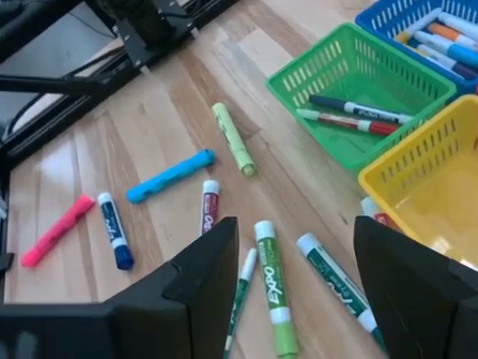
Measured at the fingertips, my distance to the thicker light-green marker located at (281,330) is 20.0 centimeters.
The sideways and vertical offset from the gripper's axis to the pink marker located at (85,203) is 24.9 centimeters to the left and 14.9 centimeters down.
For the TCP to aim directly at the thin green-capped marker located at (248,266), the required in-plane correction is 2.5 centimeters to the left and 14.4 centimeters down.
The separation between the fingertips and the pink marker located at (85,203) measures 43.1 centimeters.
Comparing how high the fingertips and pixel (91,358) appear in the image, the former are higher.
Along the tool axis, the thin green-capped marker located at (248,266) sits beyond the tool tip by 17.6 centimeters.
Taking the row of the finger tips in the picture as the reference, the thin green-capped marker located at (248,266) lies below it.
